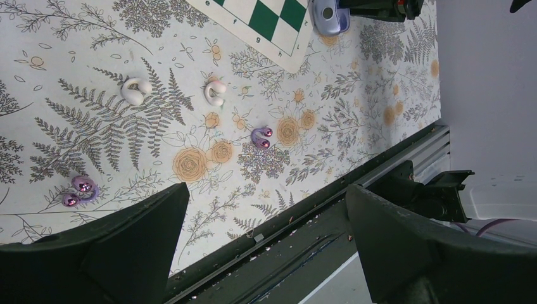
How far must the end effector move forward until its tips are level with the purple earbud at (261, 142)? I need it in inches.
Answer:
6.0 in
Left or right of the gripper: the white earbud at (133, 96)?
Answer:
Left
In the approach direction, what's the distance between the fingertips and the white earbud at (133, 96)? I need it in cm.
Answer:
12.4 cm
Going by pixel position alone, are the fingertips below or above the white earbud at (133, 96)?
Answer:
Below
